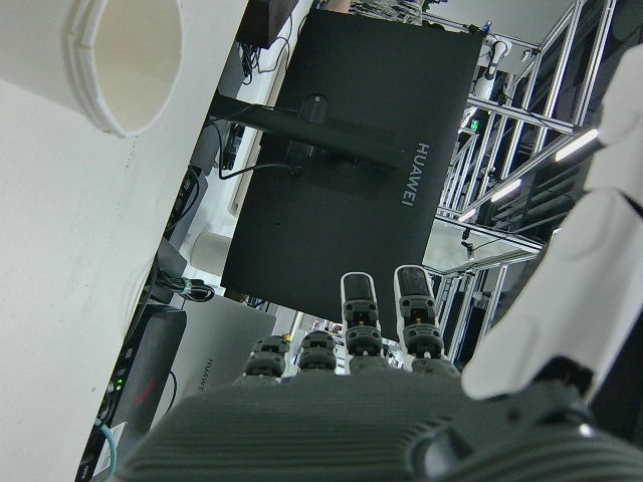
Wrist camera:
In this picture, how far from the camera is the spot at 49,426?
Options: 83.3in | 18.4in | 50.3in | 30.4in
-> 18.4in
From the camera, how far is the spot at 541,468?
Options: 1.7in | 2.7in | 4.3in
-> 2.7in
Distance between the spot at 400,245 and the spot at 335,215 please
Options: 7.0in | 4.6in | 10.7in
-> 4.6in
Need to know if the spot at 335,215 is further from the camera than the spot at 91,215.
Options: No | Yes
-> Yes
Need the farther of the spot at 353,191 and the spot at 217,162 from the camera.
Options: the spot at 353,191 | the spot at 217,162
-> the spot at 217,162
What depth does the camera see the spot at 400,245 at?
Options: 84.7in | 144.2in | 49.8in | 29.2in
-> 29.2in
